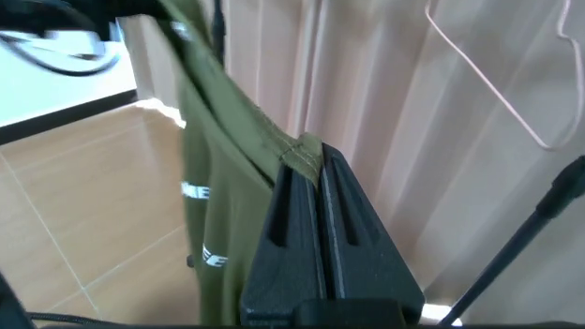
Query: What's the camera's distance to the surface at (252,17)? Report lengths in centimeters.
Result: 90.0
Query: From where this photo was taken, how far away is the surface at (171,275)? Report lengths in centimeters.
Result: 102.7
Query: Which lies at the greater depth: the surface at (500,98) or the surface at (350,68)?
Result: surface at (350,68)
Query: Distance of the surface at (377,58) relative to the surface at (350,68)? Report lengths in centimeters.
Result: 8.4
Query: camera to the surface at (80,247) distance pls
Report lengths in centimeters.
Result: 109.3
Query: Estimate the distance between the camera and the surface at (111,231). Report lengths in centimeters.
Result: 114.5
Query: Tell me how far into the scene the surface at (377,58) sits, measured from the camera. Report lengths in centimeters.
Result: 74.8
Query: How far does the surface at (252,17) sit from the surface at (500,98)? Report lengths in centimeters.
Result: 68.1
